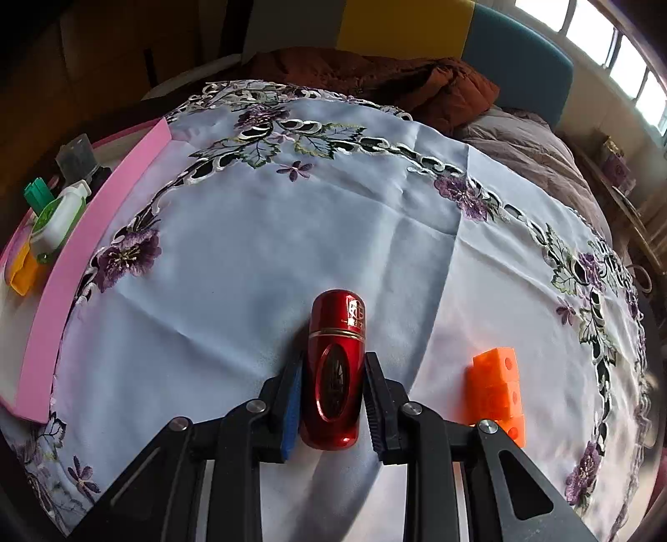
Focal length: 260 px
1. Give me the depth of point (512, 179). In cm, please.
23.7
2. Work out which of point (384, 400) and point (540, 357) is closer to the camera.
point (384, 400)
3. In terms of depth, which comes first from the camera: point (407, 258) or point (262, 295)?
point (262, 295)
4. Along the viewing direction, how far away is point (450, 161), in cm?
22.3
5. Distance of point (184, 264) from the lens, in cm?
13.4
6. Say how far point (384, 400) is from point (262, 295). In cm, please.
8.2
